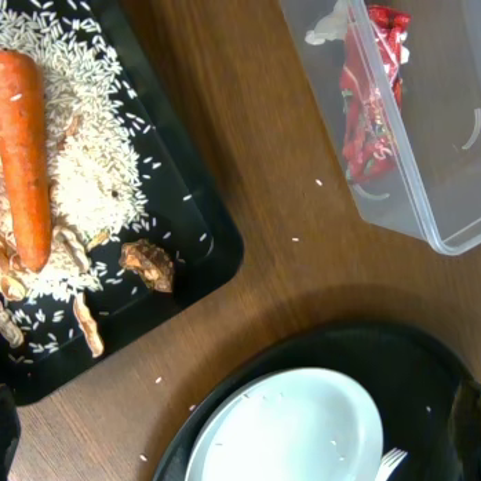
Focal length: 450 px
gripper pushed 100 millimetres where it points... still short of the brown chunk seen at 146,259?
Yep

How far from the tips of my gripper is the carrot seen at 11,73? Give it in mm. No need to be exact.
239 millimetres

lateral offset of the brown chunk seen at 146,259 from the gripper fingers? Give it in mm. No need to be exact.
62 millimetres to the left

